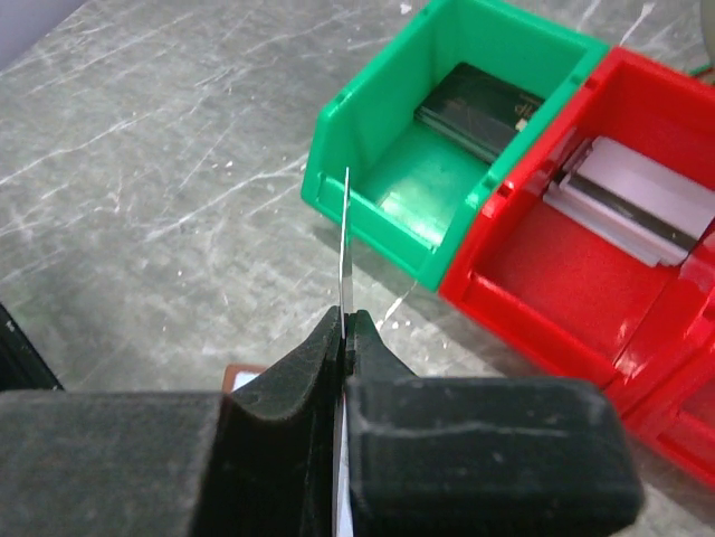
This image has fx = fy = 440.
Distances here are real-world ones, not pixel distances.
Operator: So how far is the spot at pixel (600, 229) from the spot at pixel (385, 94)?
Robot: Somewhere around 6.9 inches.
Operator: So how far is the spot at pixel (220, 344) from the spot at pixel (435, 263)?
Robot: Somewhere around 6.5 inches.
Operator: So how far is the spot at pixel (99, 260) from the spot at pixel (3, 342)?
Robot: Somewhere around 3.7 inches.
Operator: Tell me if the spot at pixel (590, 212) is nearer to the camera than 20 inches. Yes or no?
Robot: yes
